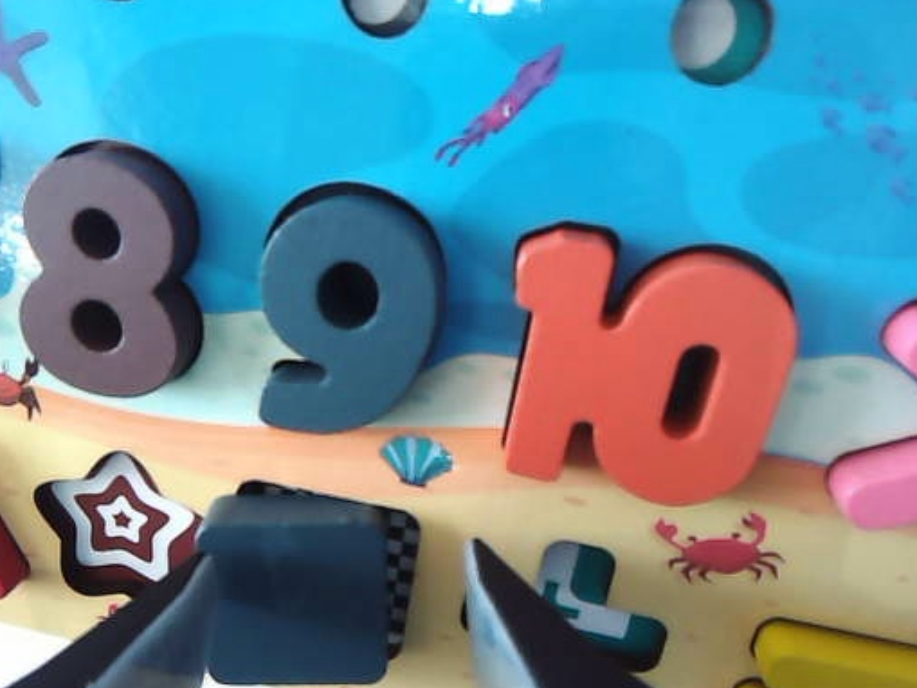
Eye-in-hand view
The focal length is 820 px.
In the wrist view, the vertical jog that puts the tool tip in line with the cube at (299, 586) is 0.4 centimetres down.
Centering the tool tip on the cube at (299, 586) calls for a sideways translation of 0.7 centimetres to the left.
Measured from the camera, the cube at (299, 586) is 14.0 centimetres away.
